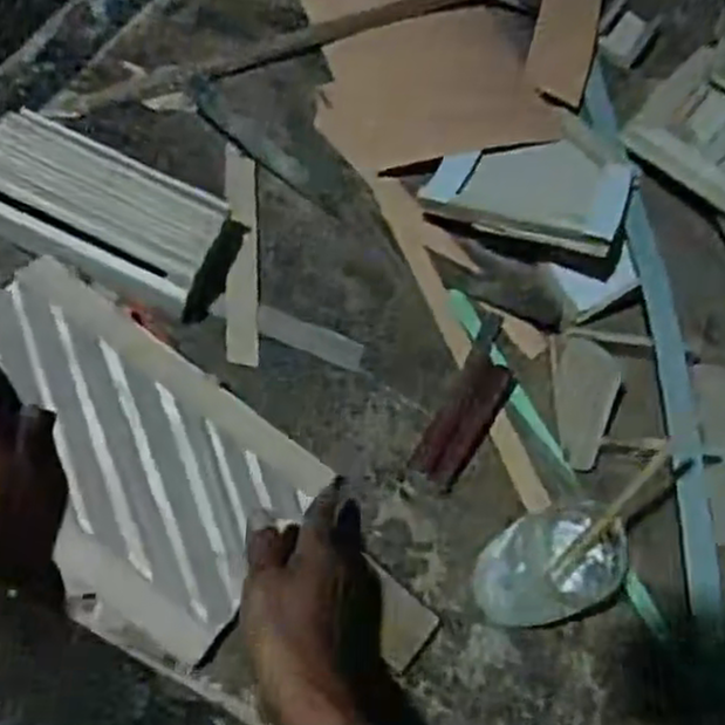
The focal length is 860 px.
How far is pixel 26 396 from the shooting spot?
51.9 cm

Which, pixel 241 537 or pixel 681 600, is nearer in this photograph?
pixel 241 537

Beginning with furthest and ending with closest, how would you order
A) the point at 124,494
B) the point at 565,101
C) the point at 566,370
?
the point at 565,101, the point at 566,370, the point at 124,494

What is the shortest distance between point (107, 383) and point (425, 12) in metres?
0.458

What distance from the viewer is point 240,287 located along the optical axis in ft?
1.982

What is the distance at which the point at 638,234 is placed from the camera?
68.0 cm

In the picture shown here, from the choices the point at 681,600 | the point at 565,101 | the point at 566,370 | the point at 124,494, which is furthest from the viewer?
the point at 565,101

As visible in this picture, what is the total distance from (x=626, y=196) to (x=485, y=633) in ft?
1.130

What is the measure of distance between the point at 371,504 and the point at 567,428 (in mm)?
160

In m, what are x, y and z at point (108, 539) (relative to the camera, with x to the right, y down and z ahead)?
(-0.147, 0.102, 0.499)

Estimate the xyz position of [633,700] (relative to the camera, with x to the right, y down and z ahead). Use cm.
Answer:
(17.7, 22.2, 55.6)

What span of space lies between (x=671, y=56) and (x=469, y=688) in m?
0.605

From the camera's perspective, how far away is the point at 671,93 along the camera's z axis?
0.790m

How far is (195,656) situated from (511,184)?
408 millimetres

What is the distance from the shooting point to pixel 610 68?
794 mm

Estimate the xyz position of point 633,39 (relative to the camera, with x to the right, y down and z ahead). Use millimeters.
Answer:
(253, -301, 814)

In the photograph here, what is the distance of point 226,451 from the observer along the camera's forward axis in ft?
1.758

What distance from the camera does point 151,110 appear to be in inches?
25.71

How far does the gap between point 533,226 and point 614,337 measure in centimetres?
10.2

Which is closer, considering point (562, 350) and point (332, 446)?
point (332, 446)

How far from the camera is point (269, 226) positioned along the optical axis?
63.2cm

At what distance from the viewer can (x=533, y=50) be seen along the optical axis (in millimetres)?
767

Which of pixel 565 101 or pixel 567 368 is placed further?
pixel 565 101
